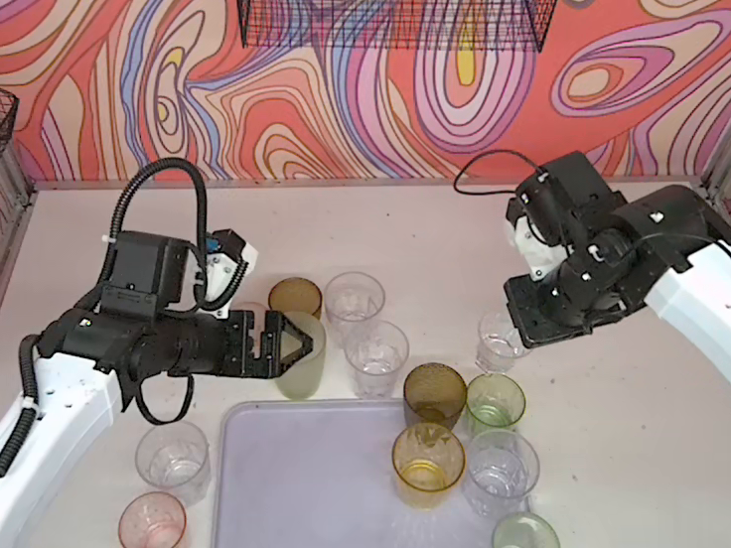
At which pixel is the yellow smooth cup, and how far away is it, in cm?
(427, 460), 91.6 cm
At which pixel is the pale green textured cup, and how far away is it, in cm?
(525, 546), 84.7 cm
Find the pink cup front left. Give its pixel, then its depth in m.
(153, 527), 0.860 m
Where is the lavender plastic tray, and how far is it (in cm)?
(312, 521), 87.0 cm
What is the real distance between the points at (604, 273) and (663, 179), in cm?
82.6
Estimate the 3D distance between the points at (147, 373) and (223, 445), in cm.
36.0
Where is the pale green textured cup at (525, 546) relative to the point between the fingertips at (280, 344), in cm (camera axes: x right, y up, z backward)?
28.2, -24.0, -4.3
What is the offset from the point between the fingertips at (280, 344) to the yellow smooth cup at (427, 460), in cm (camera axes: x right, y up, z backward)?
17.6, -15.9, -11.2
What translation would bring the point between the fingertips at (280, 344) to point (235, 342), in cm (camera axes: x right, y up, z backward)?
-3.5, 1.4, 10.0
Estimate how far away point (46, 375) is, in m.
0.539
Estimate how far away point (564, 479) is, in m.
0.913
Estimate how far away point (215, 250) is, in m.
0.736
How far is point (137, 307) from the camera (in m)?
0.626
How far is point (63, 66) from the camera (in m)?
1.089
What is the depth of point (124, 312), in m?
0.628
